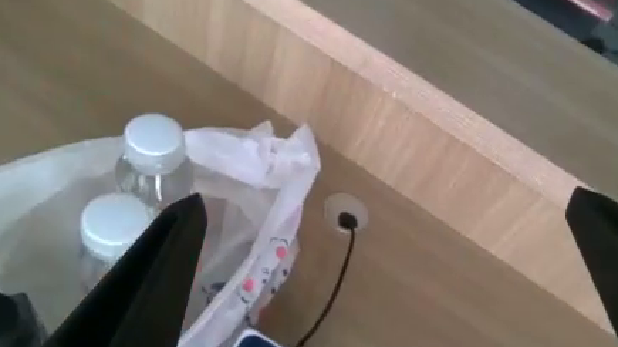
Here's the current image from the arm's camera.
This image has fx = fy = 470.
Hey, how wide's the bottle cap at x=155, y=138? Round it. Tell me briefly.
Around 0.03 meters across.
